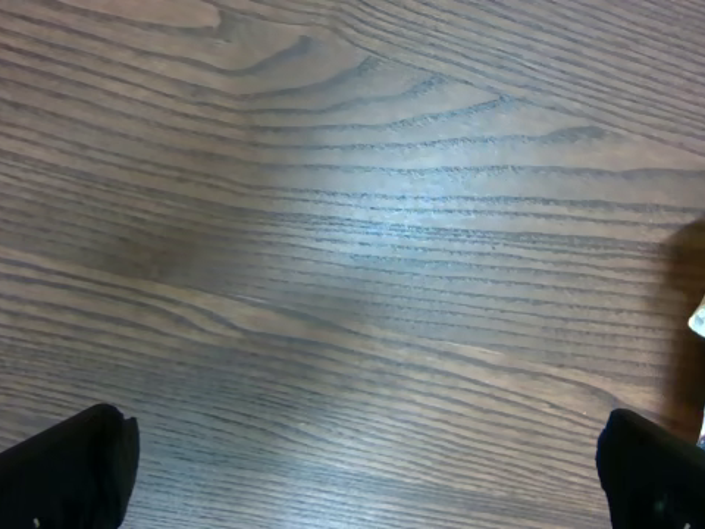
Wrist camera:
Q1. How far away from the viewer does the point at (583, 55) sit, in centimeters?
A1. Roughly 22.7 centimeters from the viewpoint.

